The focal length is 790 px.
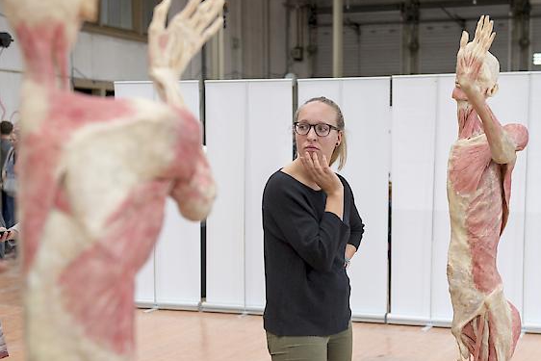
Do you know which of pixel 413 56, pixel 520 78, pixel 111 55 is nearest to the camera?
pixel 520 78

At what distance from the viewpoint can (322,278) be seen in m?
2.39

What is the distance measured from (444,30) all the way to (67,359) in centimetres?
1488

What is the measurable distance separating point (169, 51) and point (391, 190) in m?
5.18

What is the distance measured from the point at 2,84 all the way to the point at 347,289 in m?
8.26

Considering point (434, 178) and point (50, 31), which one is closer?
point (50, 31)

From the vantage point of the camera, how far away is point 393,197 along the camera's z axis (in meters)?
6.22

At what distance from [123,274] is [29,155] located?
0.25 m

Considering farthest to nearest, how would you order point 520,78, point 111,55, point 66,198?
point 111,55 → point 520,78 → point 66,198

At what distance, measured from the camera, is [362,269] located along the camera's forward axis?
248 inches

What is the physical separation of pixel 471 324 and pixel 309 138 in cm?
97

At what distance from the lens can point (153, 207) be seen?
1.34 meters

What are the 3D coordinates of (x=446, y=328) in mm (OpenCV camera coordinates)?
(1362, 1149, 6090)

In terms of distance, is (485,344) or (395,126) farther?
(395,126)

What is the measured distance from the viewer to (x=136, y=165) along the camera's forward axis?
1.29 meters

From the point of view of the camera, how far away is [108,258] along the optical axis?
1276 millimetres

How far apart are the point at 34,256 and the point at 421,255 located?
5106mm

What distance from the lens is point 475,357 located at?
2.83m

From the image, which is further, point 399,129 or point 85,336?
point 399,129

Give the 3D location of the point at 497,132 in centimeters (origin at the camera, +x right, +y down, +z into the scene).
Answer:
(77, -16, 268)

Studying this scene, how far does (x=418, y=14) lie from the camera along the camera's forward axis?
1508 cm

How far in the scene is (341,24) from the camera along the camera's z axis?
12304mm

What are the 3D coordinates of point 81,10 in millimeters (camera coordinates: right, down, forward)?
(-326, -294, 1371)
